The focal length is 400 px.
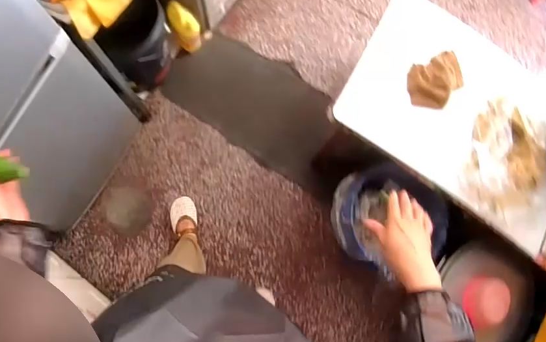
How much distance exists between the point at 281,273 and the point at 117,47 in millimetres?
1053

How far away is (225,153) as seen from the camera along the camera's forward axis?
1.479 metres

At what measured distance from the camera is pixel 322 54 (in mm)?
1565

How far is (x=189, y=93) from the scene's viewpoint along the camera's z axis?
1590 mm

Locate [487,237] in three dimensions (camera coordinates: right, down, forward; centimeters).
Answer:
(72.7, 21.6, 118.7)

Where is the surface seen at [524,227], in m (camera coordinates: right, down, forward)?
(0.704, 0.150, 0.937)

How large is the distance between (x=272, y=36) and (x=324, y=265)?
91.9 centimetres

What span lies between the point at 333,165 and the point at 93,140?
913 mm

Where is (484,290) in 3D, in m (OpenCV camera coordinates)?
(0.647, 0.347, 1.037)

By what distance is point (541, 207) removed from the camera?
94.7 cm

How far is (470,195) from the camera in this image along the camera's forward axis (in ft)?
3.095

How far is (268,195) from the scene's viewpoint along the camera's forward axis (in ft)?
4.731

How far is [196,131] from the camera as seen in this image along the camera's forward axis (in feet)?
4.818

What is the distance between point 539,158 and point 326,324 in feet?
2.942

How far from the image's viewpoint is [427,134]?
0.967 m

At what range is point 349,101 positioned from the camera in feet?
3.210
